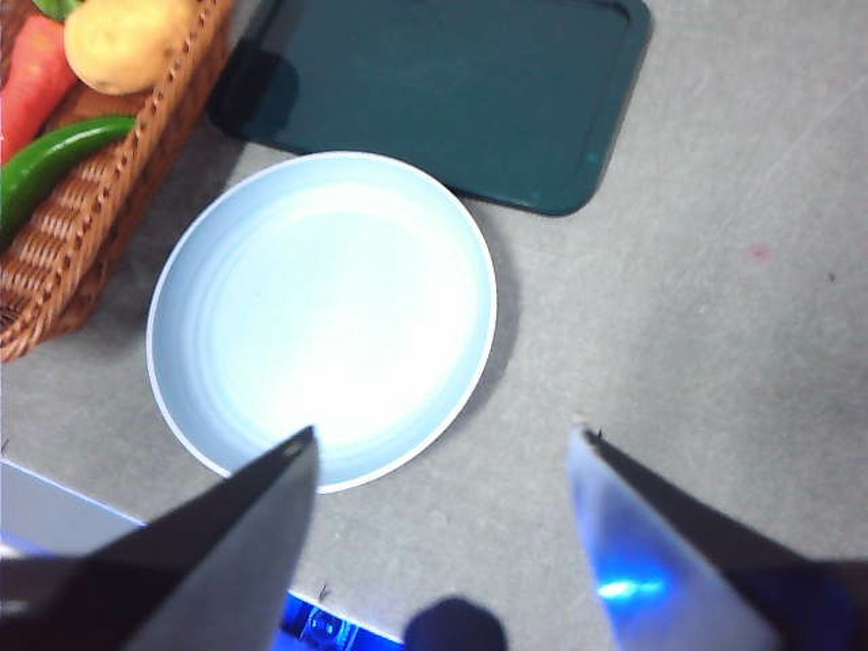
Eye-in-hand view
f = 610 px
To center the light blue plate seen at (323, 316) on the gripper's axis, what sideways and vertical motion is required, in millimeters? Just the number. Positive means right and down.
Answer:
(-72, 53)
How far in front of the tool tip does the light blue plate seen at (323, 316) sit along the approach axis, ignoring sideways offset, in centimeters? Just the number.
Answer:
23.1
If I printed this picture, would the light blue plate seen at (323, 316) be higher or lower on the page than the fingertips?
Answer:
higher
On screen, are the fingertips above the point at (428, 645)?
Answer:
yes
